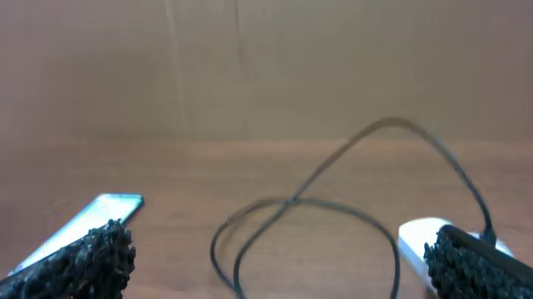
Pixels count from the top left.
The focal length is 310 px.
Left or right: which way must the jaws travel to line up with the phone @ (x=113, y=206)?
Answer: Left
Guess how far the phone @ (x=113, y=206) is from the lens. I need it in cm. Round it.
Answer: 44 cm
